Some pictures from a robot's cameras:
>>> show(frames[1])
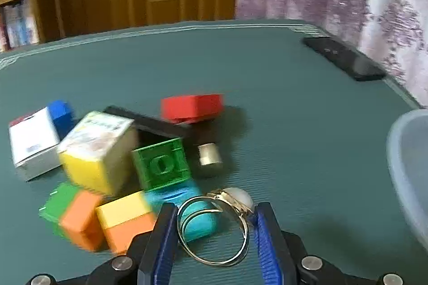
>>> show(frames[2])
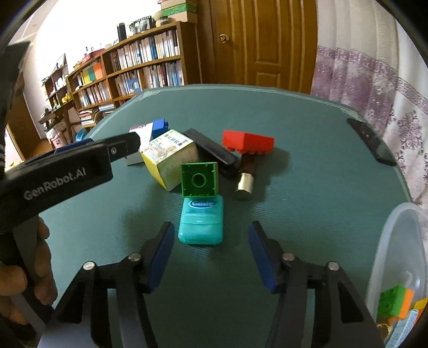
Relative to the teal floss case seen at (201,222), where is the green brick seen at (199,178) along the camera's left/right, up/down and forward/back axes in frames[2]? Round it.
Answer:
Left: 0 centimeters; up: 4 centimeters; forward: 1 centimeter.
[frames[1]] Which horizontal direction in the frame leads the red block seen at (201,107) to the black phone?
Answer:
Right.
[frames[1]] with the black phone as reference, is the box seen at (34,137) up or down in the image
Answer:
Down.
